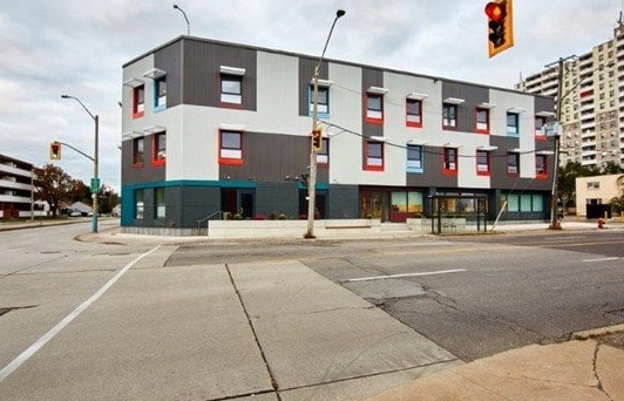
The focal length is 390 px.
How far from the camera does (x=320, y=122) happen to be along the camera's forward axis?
27182 mm

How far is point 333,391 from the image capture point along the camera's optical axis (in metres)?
3.84

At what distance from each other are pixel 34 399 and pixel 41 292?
5523 millimetres

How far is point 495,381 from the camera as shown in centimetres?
380

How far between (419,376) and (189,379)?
7.79ft

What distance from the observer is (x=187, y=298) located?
7.57 m

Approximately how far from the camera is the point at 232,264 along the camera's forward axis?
1143 centimetres

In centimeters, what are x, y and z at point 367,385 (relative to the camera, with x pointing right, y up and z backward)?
(55, -182, -394)

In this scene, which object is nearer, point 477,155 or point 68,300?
point 68,300

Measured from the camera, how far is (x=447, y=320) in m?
5.98

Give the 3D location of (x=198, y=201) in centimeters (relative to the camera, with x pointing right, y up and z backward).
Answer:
(-690, -1, -2423)

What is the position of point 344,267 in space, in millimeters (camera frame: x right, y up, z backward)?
(866, -1790, -10555)

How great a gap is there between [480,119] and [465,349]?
3373 cm

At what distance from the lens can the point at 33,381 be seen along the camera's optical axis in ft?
13.7

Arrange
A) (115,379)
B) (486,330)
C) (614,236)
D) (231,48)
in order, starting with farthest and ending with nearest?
(231,48) > (614,236) > (486,330) > (115,379)

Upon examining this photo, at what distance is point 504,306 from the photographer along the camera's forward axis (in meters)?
6.74

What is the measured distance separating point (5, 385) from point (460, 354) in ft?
16.0

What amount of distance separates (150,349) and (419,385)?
10.8 feet

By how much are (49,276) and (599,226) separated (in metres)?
32.9

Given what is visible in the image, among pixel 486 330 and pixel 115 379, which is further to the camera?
pixel 486 330

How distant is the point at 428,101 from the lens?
3177cm

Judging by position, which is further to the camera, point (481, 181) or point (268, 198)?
point (481, 181)

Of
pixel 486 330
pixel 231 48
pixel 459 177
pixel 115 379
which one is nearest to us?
pixel 115 379
